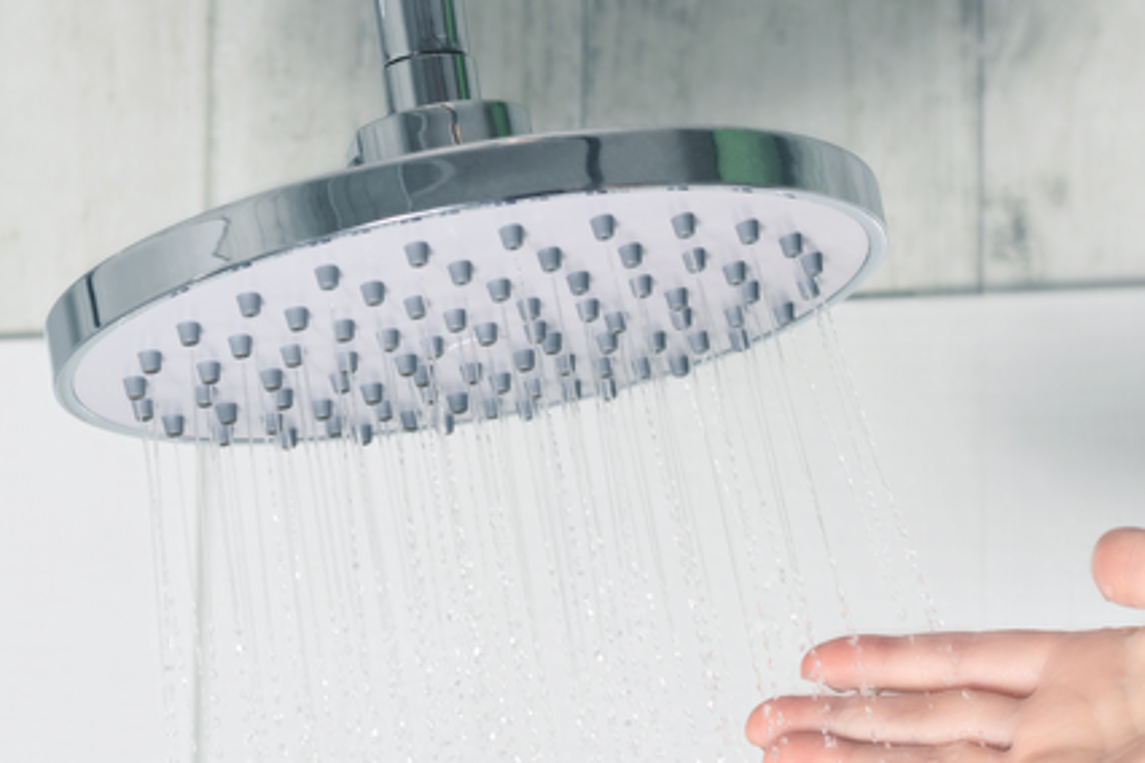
Input: i need the depth for the spot at (1036, 12)
(in cm)
Output: 78.5
Input: How far does the camera sit from the shower head face plate, in cm?
Output: 57.5
Input: What's the depth of the spot at (1054, 482) in this frame, in cm?
Output: 77.7
Input: Can you tell me whether the spot at (517, 667) or the shower head rim seen at (589, 154) is closer to the camera?
Output: shower head rim seen at (589, 154)
Input: The shower head rim seen at (589, 154) from the shower head face plate seen at (469, 310), distance, in cm?
Output: 6.7
Input: Estimate how far from the lens the spot at (815, 22) is. (in cm)
Output: 79.2
Input: Compute the norm of the vector from the spot at (815, 22) to the spot at (517, 667). (in cm)
Output: 24.7
